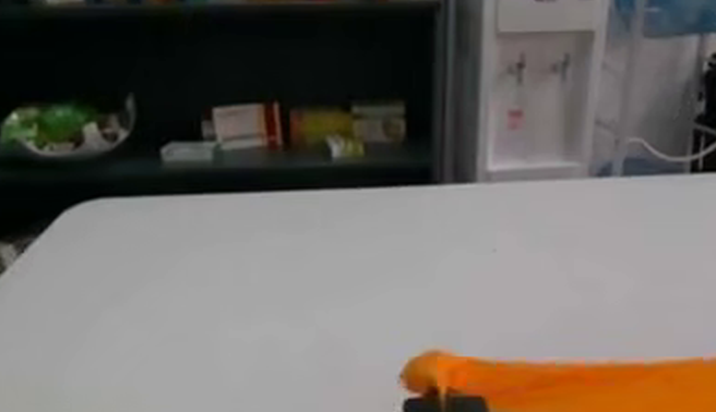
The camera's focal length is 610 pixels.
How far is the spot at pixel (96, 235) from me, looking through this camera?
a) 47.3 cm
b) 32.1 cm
a
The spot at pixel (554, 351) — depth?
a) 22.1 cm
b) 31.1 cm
b
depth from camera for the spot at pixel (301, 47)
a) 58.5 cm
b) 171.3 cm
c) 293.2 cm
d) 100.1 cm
b
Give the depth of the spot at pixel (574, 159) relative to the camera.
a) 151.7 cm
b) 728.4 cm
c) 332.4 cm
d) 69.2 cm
a
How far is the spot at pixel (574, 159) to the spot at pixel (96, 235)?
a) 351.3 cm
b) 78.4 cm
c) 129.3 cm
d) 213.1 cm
c
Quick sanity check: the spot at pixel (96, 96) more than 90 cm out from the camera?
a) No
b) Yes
b
